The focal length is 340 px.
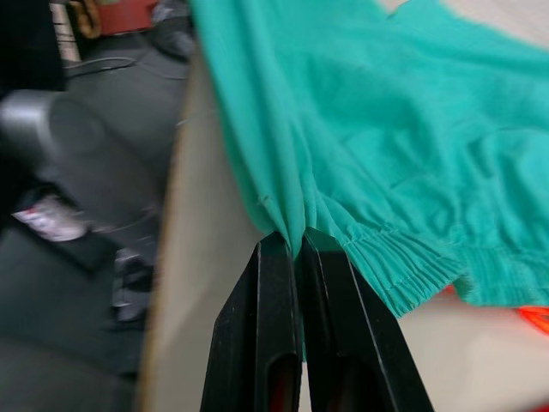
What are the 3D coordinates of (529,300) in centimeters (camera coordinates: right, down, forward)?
(9.5, 3.6, 12.6)

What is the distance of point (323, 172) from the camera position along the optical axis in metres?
0.133

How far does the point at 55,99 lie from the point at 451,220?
398 mm

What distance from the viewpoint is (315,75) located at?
18.2 centimetres

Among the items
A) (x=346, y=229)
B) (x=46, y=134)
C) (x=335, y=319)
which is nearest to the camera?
(x=335, y=319)

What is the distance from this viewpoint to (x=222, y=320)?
2.56 inches

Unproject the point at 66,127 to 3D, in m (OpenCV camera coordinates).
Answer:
(-0.230, -0.084, 0.361)

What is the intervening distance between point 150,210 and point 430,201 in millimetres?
436

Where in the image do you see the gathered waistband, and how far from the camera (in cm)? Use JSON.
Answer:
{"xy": [296, 240], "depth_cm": 8.7}

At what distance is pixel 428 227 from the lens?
0.130m

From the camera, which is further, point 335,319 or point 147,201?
point 147,201

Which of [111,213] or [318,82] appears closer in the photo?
[318,82]

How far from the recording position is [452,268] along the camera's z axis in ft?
0.366

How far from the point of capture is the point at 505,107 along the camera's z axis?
21.1 cm

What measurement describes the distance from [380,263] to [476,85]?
180 mm

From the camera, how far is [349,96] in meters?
0.175

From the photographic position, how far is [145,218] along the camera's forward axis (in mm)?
503

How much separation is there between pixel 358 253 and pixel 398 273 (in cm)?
1.4
